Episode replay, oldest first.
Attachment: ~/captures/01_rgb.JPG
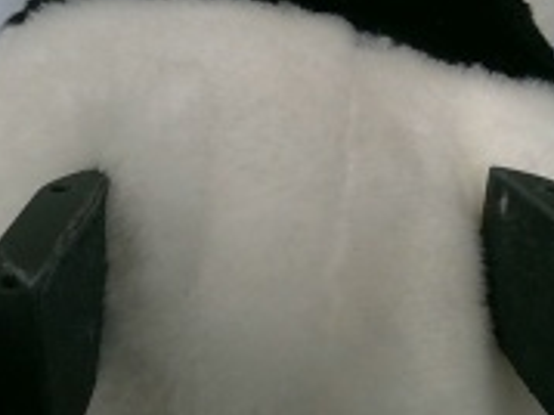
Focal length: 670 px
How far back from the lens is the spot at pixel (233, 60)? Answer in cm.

Approximately 9.1cm

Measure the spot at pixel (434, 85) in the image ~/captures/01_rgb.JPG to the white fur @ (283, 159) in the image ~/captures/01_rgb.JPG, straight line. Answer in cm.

Approximately 2.5cm

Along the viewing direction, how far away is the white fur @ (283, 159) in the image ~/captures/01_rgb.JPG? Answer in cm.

Approximately 8.7cm

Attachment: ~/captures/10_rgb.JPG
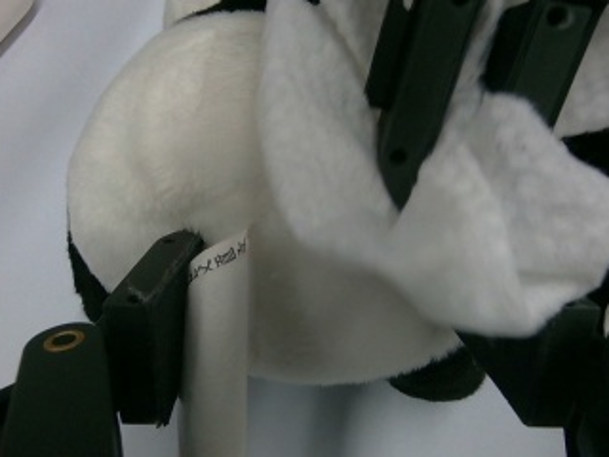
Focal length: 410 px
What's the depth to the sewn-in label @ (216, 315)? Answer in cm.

Approximately 7.6cm

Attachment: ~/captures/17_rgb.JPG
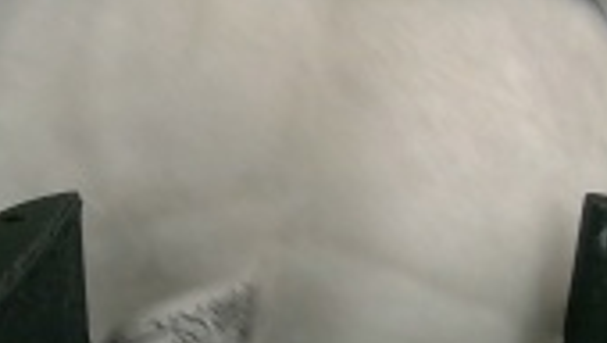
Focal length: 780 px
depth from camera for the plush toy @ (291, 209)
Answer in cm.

Approximately 11.0cm

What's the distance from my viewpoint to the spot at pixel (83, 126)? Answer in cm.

Approximately 11.5cm

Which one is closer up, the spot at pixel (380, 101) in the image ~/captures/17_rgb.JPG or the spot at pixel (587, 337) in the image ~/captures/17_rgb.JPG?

The spot at pixel (587, 337) in the image ~/captures/17_rgb.JPG

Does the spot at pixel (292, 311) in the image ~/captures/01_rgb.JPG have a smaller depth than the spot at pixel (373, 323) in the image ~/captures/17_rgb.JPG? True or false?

True

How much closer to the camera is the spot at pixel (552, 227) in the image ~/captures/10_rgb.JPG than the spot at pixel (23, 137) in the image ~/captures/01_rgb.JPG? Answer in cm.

3.0cm

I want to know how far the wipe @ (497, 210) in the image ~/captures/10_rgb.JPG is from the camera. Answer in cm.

Approximately 6.7cm

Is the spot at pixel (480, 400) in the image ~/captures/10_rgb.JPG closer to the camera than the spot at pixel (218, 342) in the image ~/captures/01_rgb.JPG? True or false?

False

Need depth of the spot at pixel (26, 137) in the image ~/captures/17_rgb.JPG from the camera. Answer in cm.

Approximately 10.1cm

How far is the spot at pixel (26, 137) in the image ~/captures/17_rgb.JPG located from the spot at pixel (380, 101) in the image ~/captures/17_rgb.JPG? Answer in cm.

Approximately 5.0cm

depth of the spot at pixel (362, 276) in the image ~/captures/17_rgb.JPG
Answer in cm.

Approximately 10.9cm

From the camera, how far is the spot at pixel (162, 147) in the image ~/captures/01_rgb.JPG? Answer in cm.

Approximately 8.9cm

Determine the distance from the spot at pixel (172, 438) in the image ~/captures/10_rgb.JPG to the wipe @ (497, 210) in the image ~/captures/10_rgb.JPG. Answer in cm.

Approximately 16.4cm

